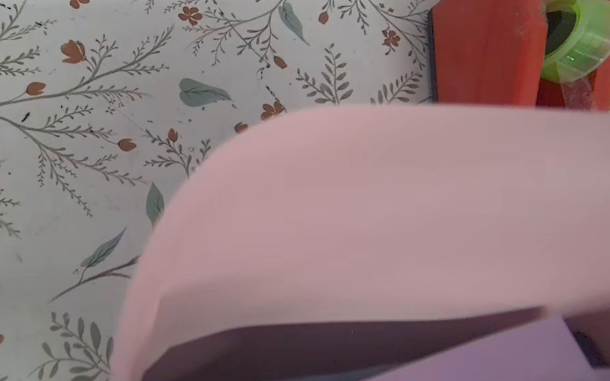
Which is closer: pixel x=394, y=64, pixel x=53, y=62? Answer in JSON. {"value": "pixel x=53, y=62"}
the depth at pixel x=133, y=18 in centimetres? Answer in JSON. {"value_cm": 25.9}
I need to know if pixel x=15, y=324 is closer than 9 cm to the camera. Answer in JSON. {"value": false}
Of pixel x=105, y=23 and pixel x=101, y=247, which one is farther from the camera? Answer in JSON. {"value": "pixel x=105, y=23"}
Tell me the distance from the camera to pixel x=26, y=101. Measure in centimetres. Answer in JSON. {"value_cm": 21.7}
Tell me how far it is between pixel x=101, y=247 and pixel x=105, y=23. Measure in centimetres. Answer in JSON. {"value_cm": 12.9}
Between pixel x=394, y=64 and pixel x=26, y=101, what's the distance in centimetres? Answer in JSON. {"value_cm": 23.0}
